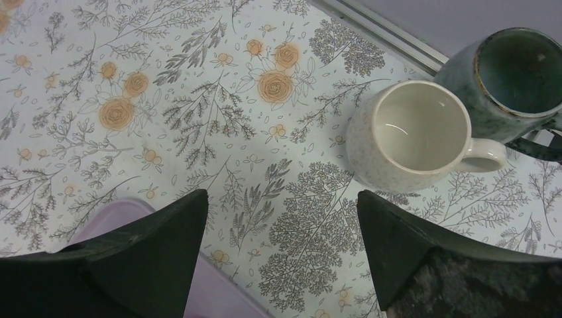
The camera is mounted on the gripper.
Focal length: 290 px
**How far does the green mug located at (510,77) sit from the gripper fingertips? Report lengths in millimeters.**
roughly 259 mm

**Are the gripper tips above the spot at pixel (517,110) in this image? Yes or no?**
no

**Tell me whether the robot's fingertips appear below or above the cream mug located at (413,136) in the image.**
below

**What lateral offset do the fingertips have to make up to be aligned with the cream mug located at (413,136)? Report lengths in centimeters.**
13.2 cm right

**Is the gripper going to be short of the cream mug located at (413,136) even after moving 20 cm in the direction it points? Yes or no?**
no

